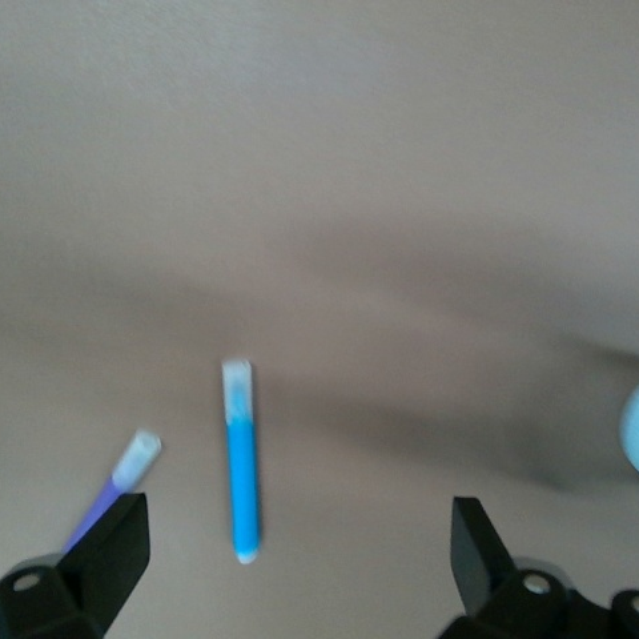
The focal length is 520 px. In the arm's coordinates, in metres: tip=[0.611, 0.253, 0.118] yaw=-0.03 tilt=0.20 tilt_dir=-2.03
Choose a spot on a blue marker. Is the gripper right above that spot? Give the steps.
Blue marker: at (234, 369)
Spot straight below the gripper: (336, 363)
Offset right in the picture: about -0.056 m
Offset up in the picture: about -0.004 m
Picture right, in the arm's axes = (cos(yaw), sin(yaw)) = (cos(-0.03), sin(-0.03)) = (1.000, -0.030)
Picture up, in the arm's axes = (-sin(yaw), cos(yaw)) = (0.030, 1.000)
Move = offset right * picture right + offset up * picture up = -0.056 * (1.000, -0.030) + (-0.004) * (0.030, 1.000) = (-0.056, -0.002) m
Target = tip + move = (0.611, 0.253) + (-0.056, -0.002) = (0.555, 0.251) m
Length of the move = sqrt((-0.056)^2 + (-0.002)^2) = 0.056 m
Lined up (within 0.02 m)? 0.056 >= 0.02, so no
